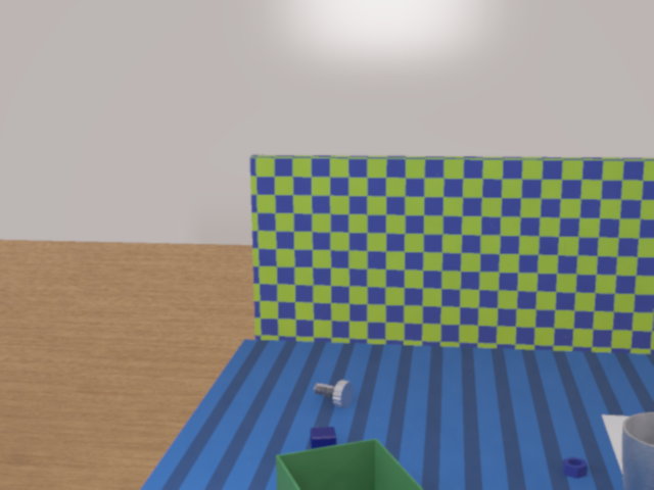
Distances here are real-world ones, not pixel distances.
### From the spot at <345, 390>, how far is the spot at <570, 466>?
Around 24.8 centimeters

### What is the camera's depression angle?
Around 13°

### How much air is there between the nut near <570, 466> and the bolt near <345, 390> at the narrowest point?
Around 23.7 centimeters

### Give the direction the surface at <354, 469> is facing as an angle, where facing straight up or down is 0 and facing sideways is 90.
Around 90°

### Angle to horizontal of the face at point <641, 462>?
Around 86°

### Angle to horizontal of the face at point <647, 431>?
Around 87°

